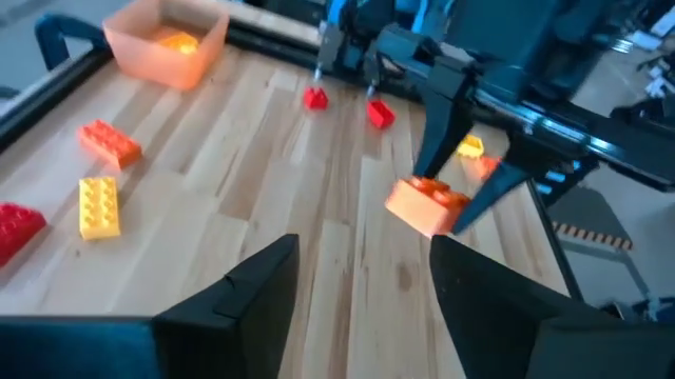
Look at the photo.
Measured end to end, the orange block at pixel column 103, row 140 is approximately 7 cm.
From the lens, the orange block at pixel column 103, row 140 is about 39 cm away.
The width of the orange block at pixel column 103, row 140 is 3 cm.
